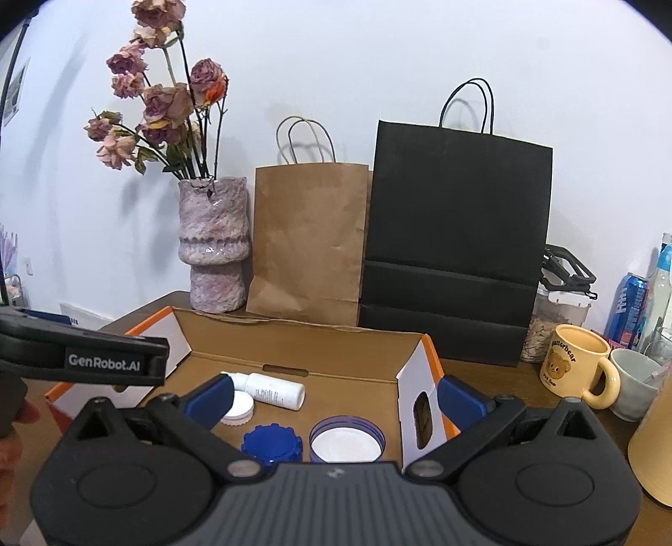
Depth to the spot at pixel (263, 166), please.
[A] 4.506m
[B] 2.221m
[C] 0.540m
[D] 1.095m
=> C
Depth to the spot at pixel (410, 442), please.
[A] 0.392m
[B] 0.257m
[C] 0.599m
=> B
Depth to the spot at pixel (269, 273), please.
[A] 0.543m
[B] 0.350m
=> A
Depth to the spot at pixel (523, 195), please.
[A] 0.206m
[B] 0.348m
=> B
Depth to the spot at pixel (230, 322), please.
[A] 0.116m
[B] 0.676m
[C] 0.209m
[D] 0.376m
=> D
